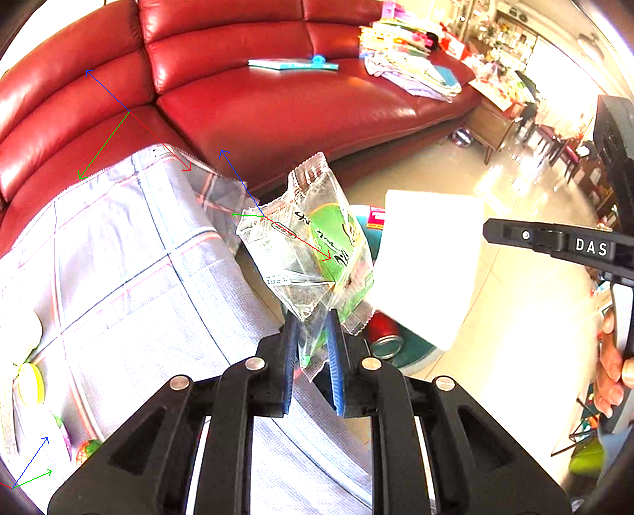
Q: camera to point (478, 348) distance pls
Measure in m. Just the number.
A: 0.681
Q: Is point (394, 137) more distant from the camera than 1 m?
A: No
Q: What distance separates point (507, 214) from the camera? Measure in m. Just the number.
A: 1.102
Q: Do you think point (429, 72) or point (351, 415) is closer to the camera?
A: point (351, 415)
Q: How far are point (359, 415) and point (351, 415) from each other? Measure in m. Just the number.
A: 0.003
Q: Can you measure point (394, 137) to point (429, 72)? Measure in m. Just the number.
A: 0.400
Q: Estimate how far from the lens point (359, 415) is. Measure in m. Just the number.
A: 0.065
